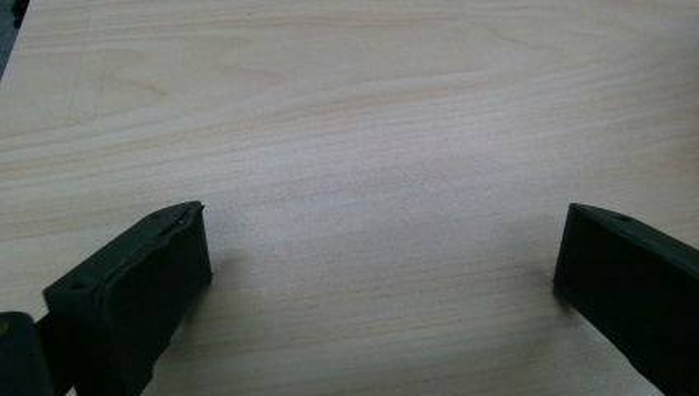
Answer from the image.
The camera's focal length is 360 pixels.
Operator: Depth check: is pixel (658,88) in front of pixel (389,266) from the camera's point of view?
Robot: no
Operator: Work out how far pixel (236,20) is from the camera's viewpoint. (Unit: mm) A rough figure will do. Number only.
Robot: 145
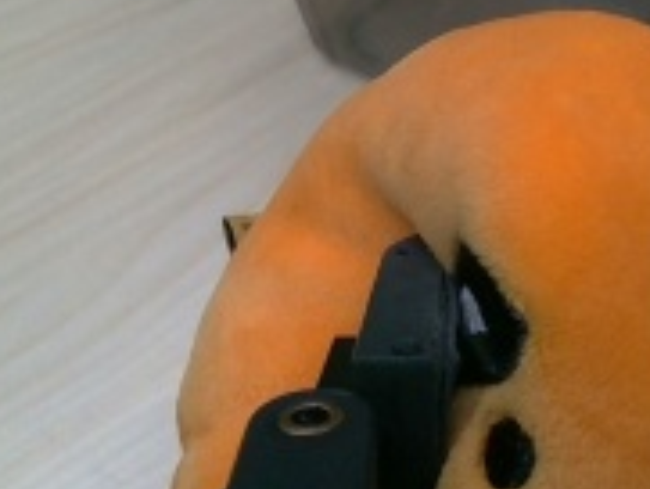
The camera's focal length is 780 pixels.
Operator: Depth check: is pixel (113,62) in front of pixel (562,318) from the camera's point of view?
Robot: no
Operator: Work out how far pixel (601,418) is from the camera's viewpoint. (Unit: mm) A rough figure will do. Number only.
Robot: 69
